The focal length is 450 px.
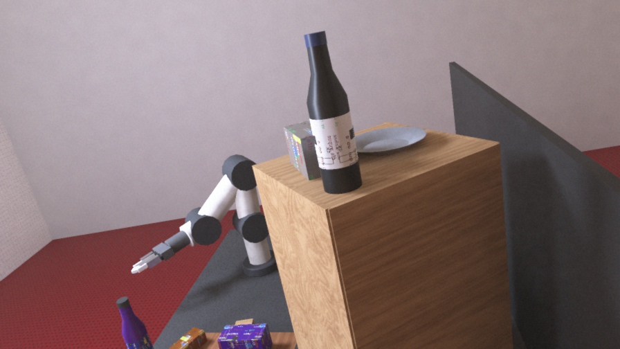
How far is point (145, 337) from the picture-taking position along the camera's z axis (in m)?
1.22

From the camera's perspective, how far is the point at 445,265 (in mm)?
742

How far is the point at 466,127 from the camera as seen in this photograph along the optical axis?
1.50 meters

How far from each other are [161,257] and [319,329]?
2.683ft

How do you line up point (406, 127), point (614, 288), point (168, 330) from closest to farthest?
1. point (614, 288)
2. point (406, 127)
3. point (168, 330)

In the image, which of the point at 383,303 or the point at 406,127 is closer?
the point at 383,303

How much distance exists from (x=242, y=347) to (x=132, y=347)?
295mm

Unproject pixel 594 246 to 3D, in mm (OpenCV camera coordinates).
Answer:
(370, 94, 582)

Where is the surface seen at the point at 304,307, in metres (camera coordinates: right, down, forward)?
(-0.010, 0.260, 0.880)

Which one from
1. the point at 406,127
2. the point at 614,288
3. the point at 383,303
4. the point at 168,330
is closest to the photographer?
the point at 614,288

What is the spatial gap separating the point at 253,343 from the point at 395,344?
0.56 m

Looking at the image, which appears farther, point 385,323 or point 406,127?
point 406,127

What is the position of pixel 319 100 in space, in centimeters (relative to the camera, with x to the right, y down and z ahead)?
(1.3, -10.4, 62.6)

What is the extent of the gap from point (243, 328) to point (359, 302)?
652mm

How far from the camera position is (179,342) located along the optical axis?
1282 mm

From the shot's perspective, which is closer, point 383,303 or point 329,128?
point 329,128

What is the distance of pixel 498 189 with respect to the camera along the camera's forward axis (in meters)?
0.76

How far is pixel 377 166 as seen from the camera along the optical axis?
0.75m

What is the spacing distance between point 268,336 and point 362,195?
745 mm

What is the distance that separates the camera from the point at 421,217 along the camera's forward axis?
69.7 centimetres

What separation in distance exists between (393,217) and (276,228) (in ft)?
0.95

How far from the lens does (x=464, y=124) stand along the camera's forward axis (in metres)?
1.53

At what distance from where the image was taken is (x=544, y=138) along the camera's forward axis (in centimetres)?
72.1
